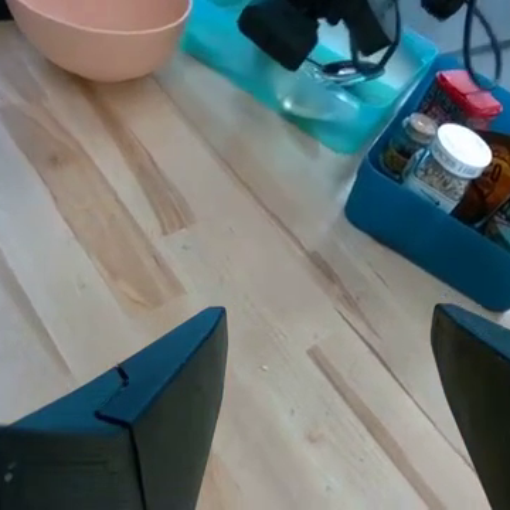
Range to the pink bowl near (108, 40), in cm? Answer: approx. 35.8 cm
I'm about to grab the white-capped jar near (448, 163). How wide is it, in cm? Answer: approx. 4.1 cm
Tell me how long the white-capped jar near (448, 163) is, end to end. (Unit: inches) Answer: approx. 2.3 in
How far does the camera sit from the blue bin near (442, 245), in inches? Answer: approx. 14.7 in
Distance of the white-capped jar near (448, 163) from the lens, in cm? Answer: approx. 33.0 cm
